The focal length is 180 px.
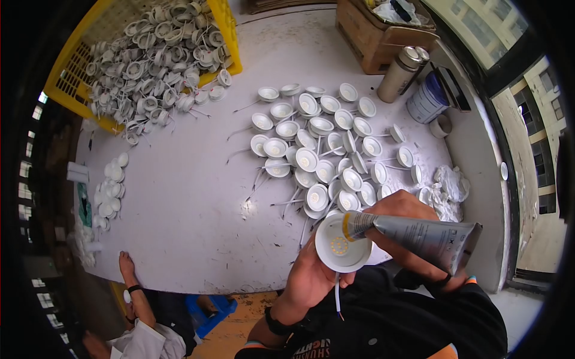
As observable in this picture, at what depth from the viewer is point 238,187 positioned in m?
0.564

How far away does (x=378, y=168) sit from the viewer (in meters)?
0.526

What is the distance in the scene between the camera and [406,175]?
0.544 meters

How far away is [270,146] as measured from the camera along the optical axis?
0.537 m

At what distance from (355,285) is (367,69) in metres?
0.709

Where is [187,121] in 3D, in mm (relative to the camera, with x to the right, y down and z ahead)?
(-416, -218, 624)

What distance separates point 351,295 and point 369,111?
0.552m

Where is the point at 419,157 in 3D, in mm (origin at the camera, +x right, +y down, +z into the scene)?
(462, -68, 547)

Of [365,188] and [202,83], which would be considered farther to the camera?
[202,83]

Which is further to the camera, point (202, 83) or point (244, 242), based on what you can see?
point (202, 83)

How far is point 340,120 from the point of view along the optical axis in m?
0.567

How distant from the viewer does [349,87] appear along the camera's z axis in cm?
57.5

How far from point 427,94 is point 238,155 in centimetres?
67.1

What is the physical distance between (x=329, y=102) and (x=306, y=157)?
21.5 centimetres

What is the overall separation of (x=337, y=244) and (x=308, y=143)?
390 millimetres

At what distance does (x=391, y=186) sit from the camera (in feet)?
1.755

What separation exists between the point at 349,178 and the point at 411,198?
0.350 m

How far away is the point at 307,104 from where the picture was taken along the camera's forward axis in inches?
22.05

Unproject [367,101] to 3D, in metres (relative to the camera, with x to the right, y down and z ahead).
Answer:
(0.261, -0.257, 0.556)

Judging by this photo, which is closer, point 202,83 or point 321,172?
point 321,172

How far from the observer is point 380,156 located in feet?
1.838
